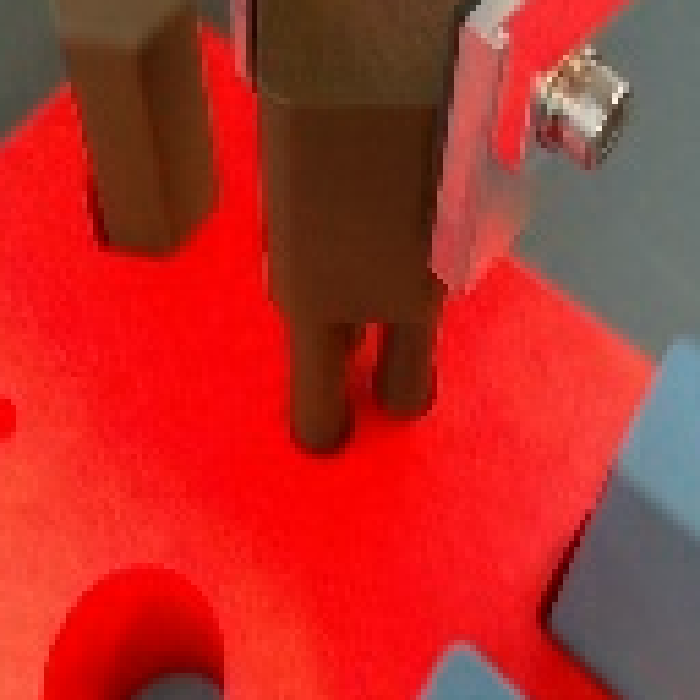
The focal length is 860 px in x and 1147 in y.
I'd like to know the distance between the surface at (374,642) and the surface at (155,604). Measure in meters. 0.049 m.
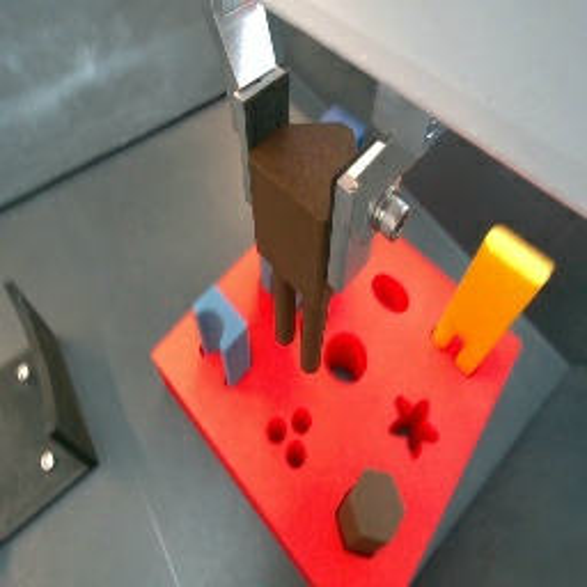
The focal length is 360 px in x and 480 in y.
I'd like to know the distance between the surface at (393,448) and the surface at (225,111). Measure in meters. 0.415 m.
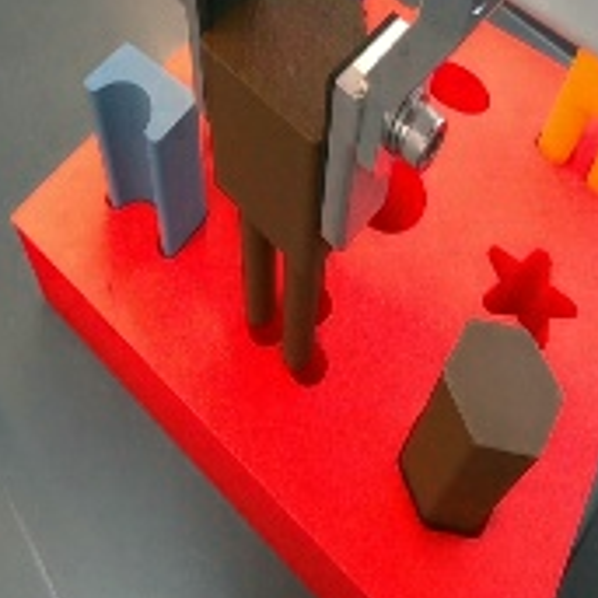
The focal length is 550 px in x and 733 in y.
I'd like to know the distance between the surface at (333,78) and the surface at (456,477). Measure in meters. 0.095 m.
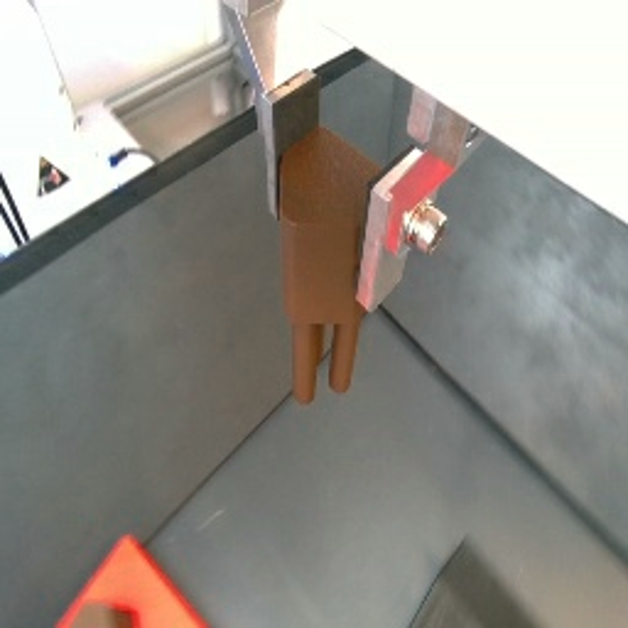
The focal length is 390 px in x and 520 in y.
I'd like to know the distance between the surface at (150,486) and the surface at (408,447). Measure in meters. 0.269 m.
